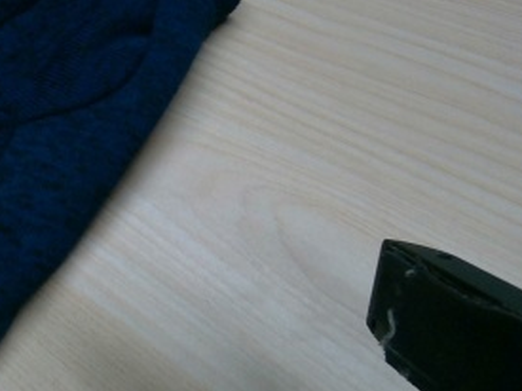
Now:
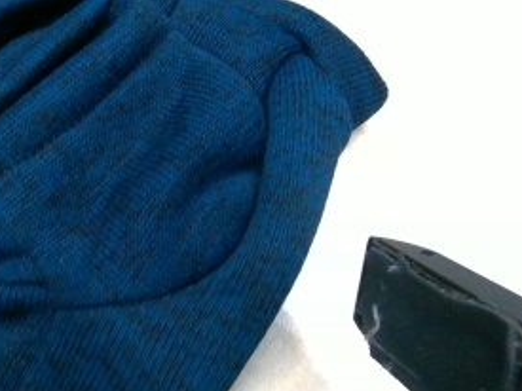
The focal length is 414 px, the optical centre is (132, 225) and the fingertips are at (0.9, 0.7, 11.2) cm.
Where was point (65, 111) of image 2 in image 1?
[18, 0]
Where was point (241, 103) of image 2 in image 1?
out of view
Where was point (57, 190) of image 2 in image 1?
[15, 52]
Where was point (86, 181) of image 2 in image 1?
[34, 48]
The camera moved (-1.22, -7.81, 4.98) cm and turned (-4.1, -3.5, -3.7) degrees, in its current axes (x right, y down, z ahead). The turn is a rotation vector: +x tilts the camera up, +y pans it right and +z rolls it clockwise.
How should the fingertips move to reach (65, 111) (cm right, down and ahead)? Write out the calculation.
Match in image 1: (18, 0)
Lens distortion: small
Corrected for the turn = (18, 0) rotated by (4.1, 3.5, 3.7) degrees = (57, -43)
Disparity in y = -43 - 111 = -154 px
Pixels from centre = -43 - 225 = -268 px
Depth = (focal length * move down - pixels from centre * move ahead) / disparity = (414 * (-7.81) - (-268) * 4.98) / (-154) = (-3233.34 - (-1334.64)) / (-154) = -1898.7 / (-154) = 12.3 cm
Right of the camera = (x - centre x) * depth / focal length = (65 - 132) * 12.3 / 414 = -2.0 cm
Down from the camera = (y - centre y) * depth / focal length = (111 - 225) * 12.3 / 414 = -3.4 cm
From the fingertips = (right, down, depth) - fingertips = (-2.0, -3.4, 12.3) - (0.9, 0.7, 11.2) = (-2.9, -4.1, 1.1) cm
Between the fingers? no
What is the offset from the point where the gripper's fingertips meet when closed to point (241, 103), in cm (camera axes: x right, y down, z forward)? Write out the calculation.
Match in image 1: out of view, so can't triangulate
Depth by eye: about 12.0 cm
Right of the camera = (x - centre x) * depth / focal length = (241 - 132) * 12.0 / 414 = 3.2 cm
Down from the camera = (y - centre y) * depth / focal length = (103 - 225) * 12.0 / 414 = -3.5 cm
From the fingertips = (right, down, depth) - fingertips = (3.2, -3.5, 12.0) - (0.9, 0.7, 11.2) = (2.3, -4.2, 0.8) cm
Between the fingers? no
